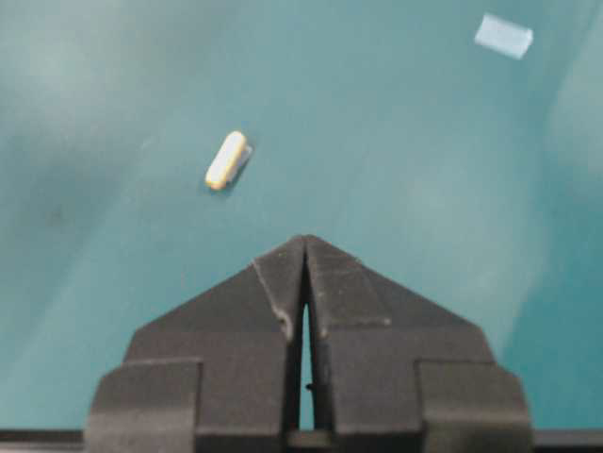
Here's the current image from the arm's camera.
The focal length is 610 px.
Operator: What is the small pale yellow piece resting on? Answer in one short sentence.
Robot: It is resting on a flat blue-green surface.
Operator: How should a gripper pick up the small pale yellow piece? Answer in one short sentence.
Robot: Close the fingers gently across its narrow width, near the middle.
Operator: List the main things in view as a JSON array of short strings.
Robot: ["pale yellow rod-shaped piece", "small whitish rectangular patch", "dark gripper fingers", "blue-green surface"]
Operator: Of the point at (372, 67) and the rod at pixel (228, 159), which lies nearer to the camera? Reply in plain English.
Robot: The closer one is the rod at pixel (228, 159).
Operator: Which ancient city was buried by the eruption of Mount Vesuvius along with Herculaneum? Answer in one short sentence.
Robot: Pompeii was buried by the eruption in AD 79.
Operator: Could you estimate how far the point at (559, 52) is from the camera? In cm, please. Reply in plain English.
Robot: Around 29.1 centimetres.
